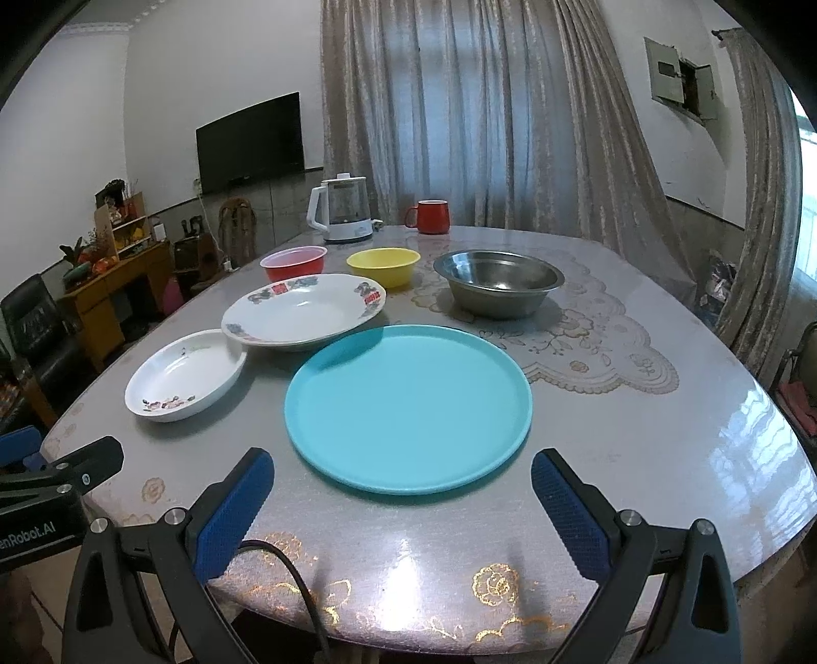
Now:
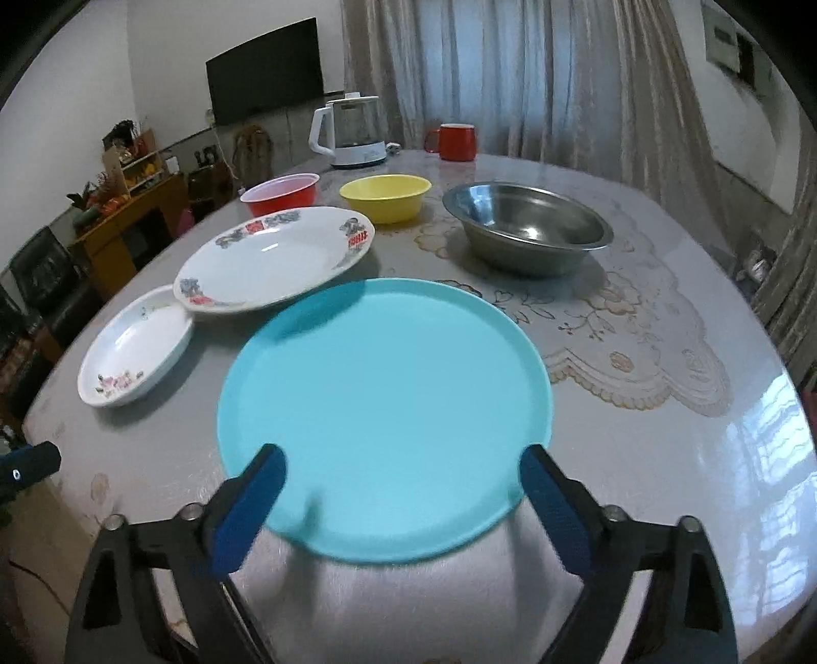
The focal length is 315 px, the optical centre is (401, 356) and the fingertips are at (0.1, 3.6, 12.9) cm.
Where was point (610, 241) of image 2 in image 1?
[561, 284]
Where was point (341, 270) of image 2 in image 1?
[365, 319]
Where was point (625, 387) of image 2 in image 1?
[584, 382]
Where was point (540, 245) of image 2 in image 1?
[512, 293]
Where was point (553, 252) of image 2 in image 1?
[521, 297]
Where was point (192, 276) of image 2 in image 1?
[235, 322]
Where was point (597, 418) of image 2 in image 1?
[563, 402]
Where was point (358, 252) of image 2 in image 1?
[376, 306]
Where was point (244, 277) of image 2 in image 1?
[282, 324]
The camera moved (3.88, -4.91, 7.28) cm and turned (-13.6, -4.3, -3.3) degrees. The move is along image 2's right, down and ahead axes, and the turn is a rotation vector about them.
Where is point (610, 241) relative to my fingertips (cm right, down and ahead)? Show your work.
In image 1: (561, 284)
Lens distortion: too large to triangulate
Depth by eye ≈ 22.2 cm
Right of the camera ≈ 18.7 cm
Down from the camera ≈ -10.3 cm
Offset = (right, down, depth) - fingertips = (18.7, -10.3, 22.2) - (0.1, 3.6, 12.9) = (18.6, -13.9, 9.3) cm
Between the fingers? no
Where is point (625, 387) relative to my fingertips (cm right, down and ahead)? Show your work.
In image 1: (584, 382)
Lens distortion: large, but it mostly cancels out here
With the camera's turn undone = (584, 382) rotated by (13.6, 4.3, 3.3) degrees = (618, 318)
Parallax in y = 318 - 387 = -69 px
Pixels from centre = 318 - 356 = -38 px
Depth = (focal length × move down - pixels from centre × move ahead) / parallax = (315 × (-4.91) - (-38) × 7.28) / (-69) = (-1546.65 - (-276.64)) / (-69) = -1270.01 / (-69) = 18.4 cm
Right of the camera ≈ 16.2 cm
Down from the camera ≈ 2.3 cm
Offset = (right, down, depth) - fingertips = (16.2, 2.3, 18.4) - (0.1, 3.6, 12.9) = (16.1, -1.3, 5.5) cm
Between the fingers? no
